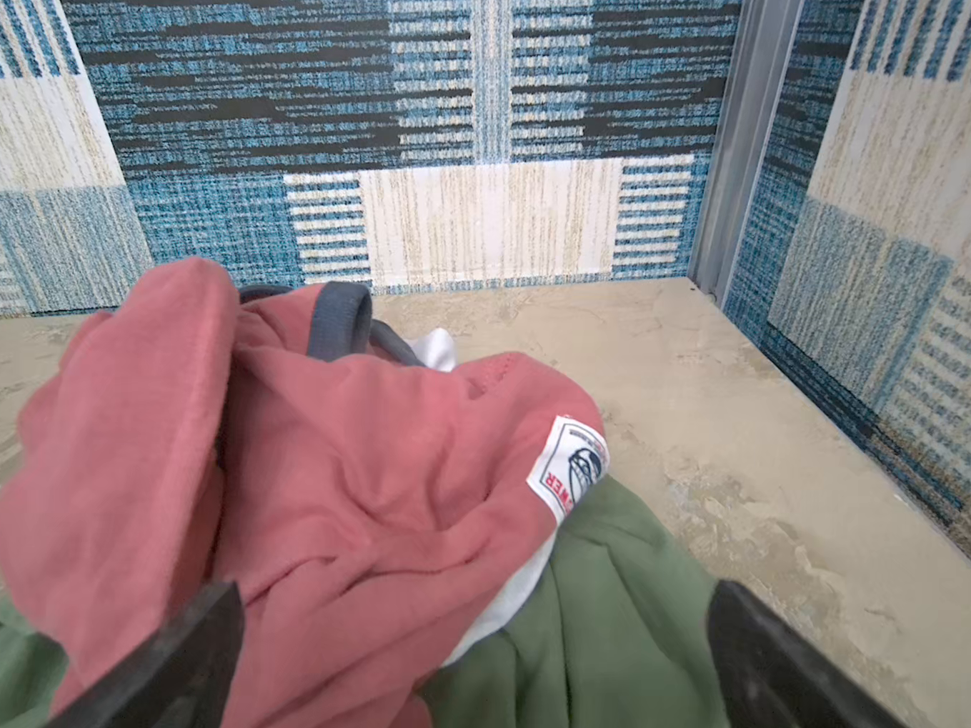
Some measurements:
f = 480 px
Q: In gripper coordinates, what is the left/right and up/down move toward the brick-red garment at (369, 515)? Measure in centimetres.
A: Left 3.0 cm, down 2.2 cm
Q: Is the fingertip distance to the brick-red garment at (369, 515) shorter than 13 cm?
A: Yes
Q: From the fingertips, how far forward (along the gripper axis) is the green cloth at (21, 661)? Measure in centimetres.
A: 5.4 cm
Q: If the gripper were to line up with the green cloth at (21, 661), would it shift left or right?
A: Left
